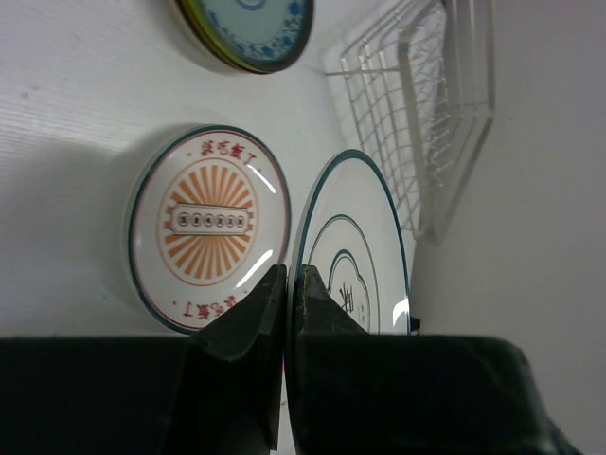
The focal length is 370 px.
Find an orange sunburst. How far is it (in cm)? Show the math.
Location: (210, 256)
Edges: (202, 285), (213, 159)
Size in pixels = √((213 − 202)² + (285 − 159)²) = 126 px
Actual size ≈ 10.9 cm
Distance = focal length × actual size / size in pixels = 370 × 10.9 / 126 = 32.0 cm
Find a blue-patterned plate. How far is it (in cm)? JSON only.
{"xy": [251, 28], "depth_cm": 30.2}
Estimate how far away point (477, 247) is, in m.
0.79
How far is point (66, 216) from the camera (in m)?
0.23
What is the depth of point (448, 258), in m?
0.83
